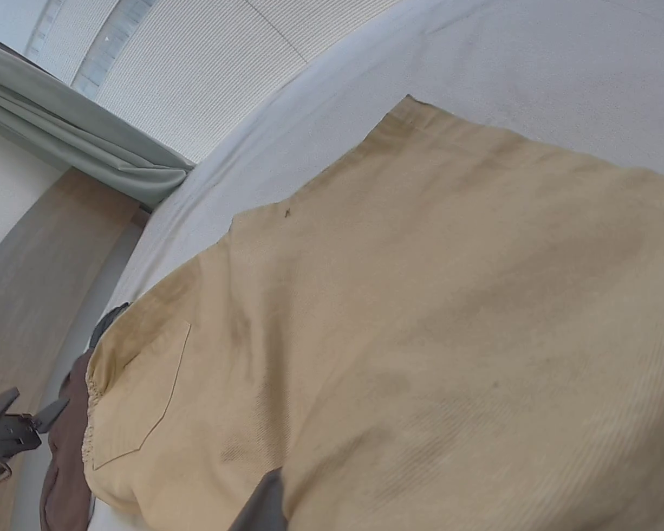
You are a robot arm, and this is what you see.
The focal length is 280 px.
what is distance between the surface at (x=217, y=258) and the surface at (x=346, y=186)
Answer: approx. 14.0 centimetres
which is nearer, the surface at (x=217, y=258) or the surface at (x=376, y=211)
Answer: the surface at (x=376, y=211)
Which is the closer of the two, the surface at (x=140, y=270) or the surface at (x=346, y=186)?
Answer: the surface at (x=346, y=186)
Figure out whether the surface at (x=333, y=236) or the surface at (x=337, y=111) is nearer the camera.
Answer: the surface at (x=333, y=236)
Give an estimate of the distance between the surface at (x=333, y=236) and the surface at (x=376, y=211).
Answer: approx. 3.4 centimetres
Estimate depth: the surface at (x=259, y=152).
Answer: approx. 48.6 centimetres
